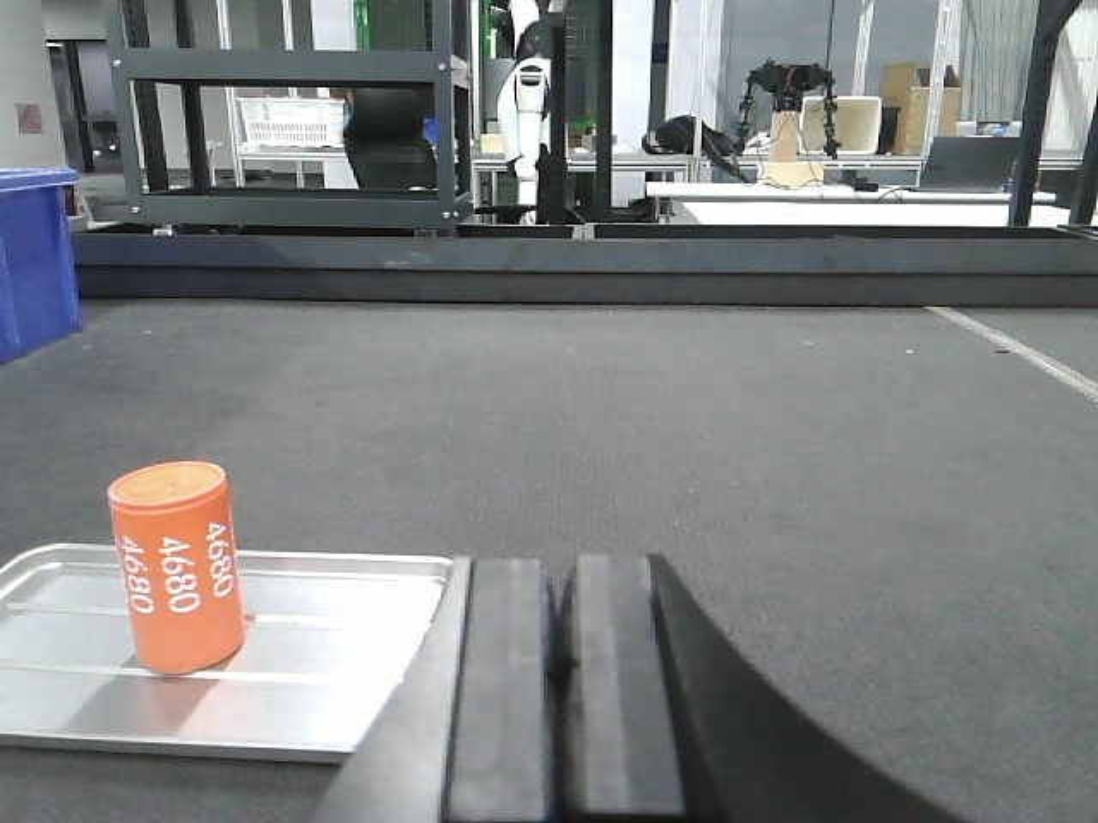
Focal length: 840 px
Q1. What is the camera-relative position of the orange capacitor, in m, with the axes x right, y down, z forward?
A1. (-0.158, 0.078, 0.362)

